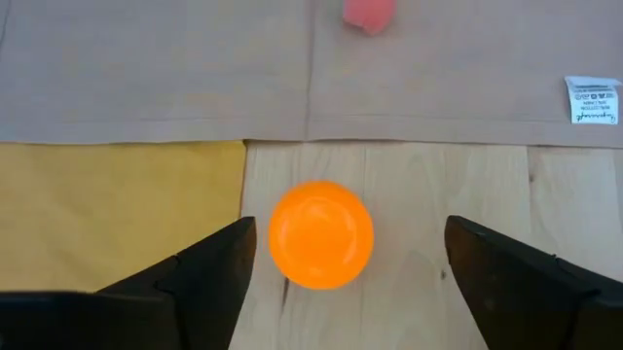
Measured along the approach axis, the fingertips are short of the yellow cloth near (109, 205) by 6.1 cm.
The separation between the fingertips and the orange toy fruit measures 2.9 cm.
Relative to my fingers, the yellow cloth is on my left.
